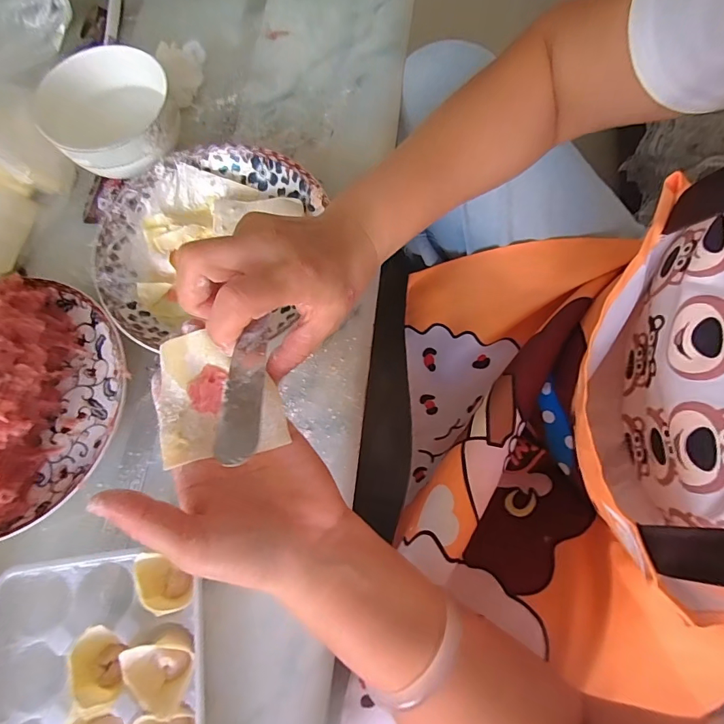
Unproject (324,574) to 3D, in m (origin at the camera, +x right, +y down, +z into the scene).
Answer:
(-0.020, 0.110, 0.212)

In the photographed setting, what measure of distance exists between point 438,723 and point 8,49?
1.934 ft

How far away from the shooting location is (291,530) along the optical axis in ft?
0.696

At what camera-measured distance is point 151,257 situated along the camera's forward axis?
35.6 centimetres

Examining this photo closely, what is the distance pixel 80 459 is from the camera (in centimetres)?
31.5

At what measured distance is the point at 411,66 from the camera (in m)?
0.406

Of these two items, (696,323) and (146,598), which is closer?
(696,323)

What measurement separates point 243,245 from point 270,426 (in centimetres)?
10.3

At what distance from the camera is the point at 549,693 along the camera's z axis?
0.247 meters

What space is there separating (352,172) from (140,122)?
0.709 feet

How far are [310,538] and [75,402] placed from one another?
243 millimetres

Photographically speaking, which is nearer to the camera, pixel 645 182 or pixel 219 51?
pixel 219 51

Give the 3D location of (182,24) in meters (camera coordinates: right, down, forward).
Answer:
(-0.212, -0.399, 0.482)

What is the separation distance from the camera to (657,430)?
0.258 m

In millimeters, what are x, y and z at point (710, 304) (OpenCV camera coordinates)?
(193, -32, 226)

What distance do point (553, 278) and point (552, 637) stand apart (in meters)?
0.329

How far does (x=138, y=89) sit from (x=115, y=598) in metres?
0.441

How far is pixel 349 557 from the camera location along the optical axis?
0.222 meters

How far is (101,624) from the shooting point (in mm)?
280

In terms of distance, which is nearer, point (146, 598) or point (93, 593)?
point (146, 598)

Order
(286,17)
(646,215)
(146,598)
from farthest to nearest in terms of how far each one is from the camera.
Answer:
1. (646,215)
2. (286,17)
3. (146,598)

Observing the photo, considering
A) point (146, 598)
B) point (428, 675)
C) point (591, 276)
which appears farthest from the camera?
point (591, 276)

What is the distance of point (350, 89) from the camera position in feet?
1.372
